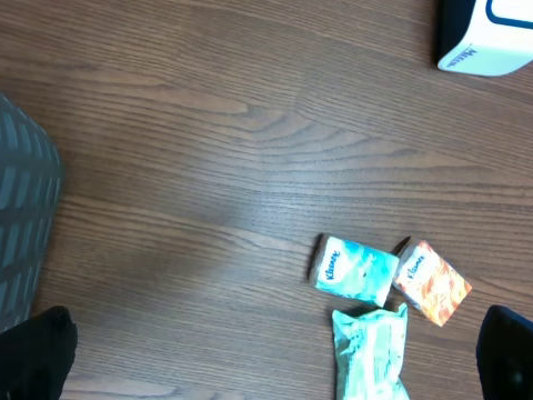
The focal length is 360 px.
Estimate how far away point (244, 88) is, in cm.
35.8
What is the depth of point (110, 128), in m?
0.340
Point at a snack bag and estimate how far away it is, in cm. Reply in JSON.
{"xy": [369, 335], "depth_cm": 34.8}
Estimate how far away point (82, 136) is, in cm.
33.7
